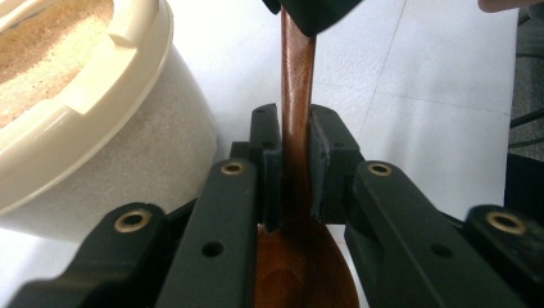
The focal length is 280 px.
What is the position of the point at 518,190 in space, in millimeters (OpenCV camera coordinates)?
(251, 37, 281)

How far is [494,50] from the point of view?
0.866 feet

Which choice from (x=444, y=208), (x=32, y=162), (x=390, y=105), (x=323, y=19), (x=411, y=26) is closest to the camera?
(x=323, y=19)

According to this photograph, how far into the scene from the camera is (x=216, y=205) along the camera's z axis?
0.068 meters

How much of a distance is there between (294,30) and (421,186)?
175mm

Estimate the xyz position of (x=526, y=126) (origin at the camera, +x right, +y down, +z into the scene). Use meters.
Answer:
(0.788, -0.086, 0.856)

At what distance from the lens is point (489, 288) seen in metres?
0.047

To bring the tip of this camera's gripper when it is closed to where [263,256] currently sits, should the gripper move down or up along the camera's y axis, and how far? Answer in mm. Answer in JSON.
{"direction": "down", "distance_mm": 44}

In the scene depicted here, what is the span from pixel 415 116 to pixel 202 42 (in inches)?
11.20

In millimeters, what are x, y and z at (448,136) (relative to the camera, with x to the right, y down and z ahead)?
(147, -15, 231)

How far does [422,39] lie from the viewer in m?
0.291

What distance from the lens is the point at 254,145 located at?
9.1 centimetres

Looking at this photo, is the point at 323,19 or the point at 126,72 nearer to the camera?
the point at 323,19

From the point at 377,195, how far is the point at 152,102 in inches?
5.56

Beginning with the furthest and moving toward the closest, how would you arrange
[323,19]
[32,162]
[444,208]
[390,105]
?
[390,105] > [444,208] > [32,162] > [323,19]

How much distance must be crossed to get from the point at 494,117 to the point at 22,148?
0.313 meters

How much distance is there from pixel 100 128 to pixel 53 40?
0.496 ft

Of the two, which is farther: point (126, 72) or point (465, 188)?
point (465, 188)

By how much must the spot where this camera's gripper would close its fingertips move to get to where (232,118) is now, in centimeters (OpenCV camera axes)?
(-4.7, -3.3, 18.9)

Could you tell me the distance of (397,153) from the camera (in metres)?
0.234

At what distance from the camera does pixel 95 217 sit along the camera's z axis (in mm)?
174

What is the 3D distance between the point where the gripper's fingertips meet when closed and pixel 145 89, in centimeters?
8.4

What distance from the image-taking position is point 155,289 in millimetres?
61

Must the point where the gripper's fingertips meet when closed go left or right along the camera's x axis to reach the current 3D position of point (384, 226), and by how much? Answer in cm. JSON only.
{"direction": "right", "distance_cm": 2.1}

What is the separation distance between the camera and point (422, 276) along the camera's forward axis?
0.049m

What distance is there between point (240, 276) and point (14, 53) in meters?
0.268

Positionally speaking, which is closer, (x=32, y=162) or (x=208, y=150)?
(x=32, y=162)
